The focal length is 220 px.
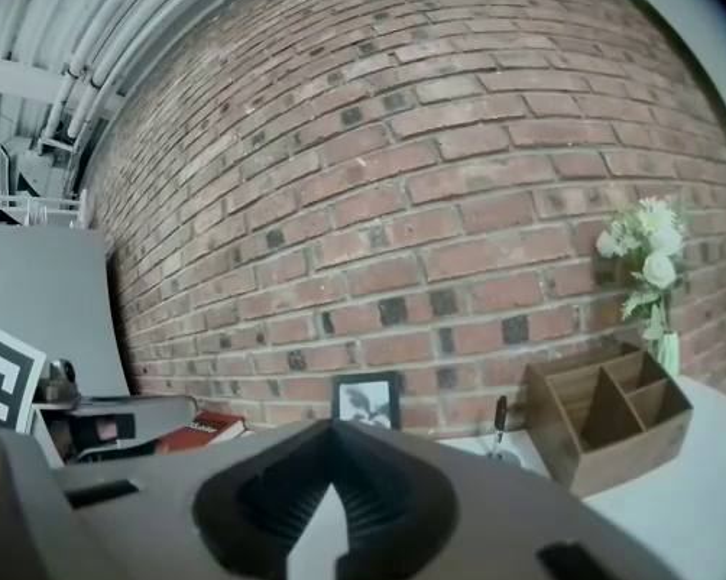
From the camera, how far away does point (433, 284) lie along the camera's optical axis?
319mm

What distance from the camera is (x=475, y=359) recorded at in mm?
303

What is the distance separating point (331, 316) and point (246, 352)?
0.708 feet

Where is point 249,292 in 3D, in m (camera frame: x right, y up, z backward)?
(-0.226, -0.002, -0.401)

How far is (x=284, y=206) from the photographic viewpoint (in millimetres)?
375

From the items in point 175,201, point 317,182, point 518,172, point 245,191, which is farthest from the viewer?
point 175,201

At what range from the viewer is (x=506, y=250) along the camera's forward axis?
29.2 centimetres

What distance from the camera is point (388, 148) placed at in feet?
1.08

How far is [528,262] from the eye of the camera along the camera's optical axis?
11.17 inches

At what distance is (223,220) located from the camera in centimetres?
41.7

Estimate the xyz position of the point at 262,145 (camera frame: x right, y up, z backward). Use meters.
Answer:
(-0.198, 0.305, -0.386)

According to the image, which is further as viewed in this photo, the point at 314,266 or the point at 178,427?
the point at 314,266

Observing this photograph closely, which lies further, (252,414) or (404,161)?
(252,414)

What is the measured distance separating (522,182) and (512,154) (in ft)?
0.16

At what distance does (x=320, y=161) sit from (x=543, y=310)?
16.85 inches

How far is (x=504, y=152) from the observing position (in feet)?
0.94

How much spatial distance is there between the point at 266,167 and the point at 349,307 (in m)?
0.32

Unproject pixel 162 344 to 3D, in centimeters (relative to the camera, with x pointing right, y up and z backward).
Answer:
(-61.1, -15.4, -49.5)

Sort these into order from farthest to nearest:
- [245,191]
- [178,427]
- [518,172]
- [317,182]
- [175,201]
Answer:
[175,201] > [245,191] > [317,182] > [518,172] > [178,427]

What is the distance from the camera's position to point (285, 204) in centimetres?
37.4

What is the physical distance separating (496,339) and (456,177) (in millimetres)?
246

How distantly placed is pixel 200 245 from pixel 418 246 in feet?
1.56

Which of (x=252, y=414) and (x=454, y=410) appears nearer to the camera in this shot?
(x=454, y=410)
